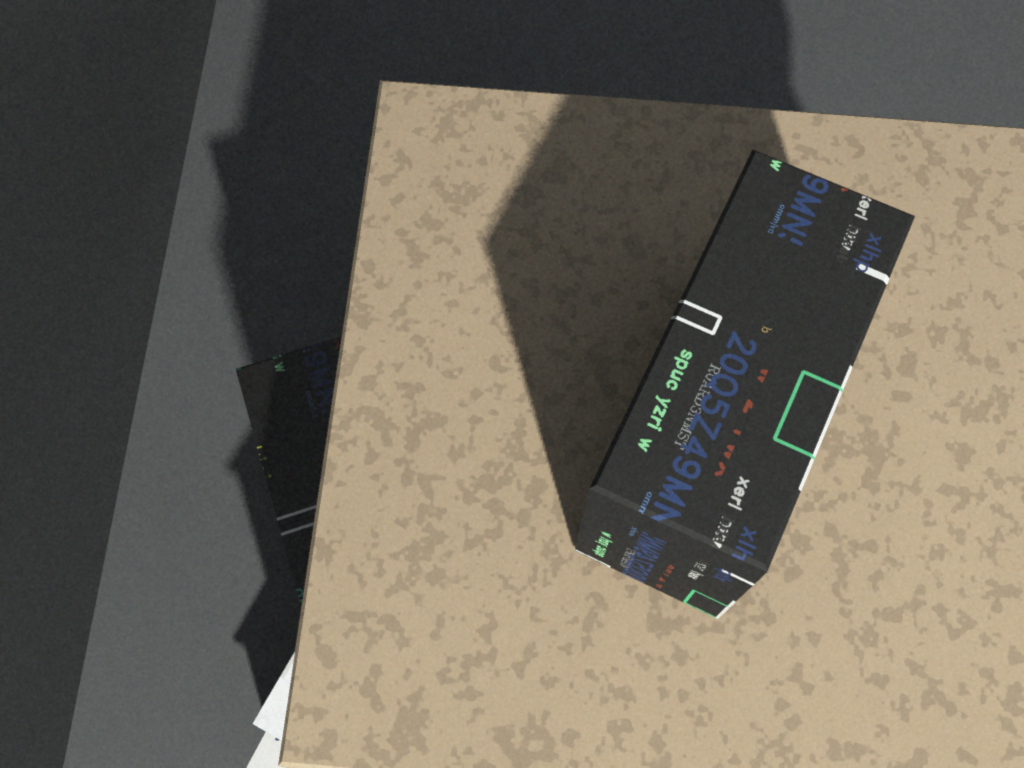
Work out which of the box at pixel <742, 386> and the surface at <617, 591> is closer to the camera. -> the box at pixel <742, 386>
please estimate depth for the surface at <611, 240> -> Looks like 0.244 metres.
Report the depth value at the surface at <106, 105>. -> Maybe 0.329 metres.
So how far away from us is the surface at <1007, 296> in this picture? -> I'd estimate 0.239 metres.
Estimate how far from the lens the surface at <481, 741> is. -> The camera is 0.209 metres from the surface at <481, 741>.
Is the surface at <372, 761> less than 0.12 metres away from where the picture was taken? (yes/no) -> No.
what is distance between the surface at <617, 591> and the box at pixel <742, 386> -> 0.055 metres
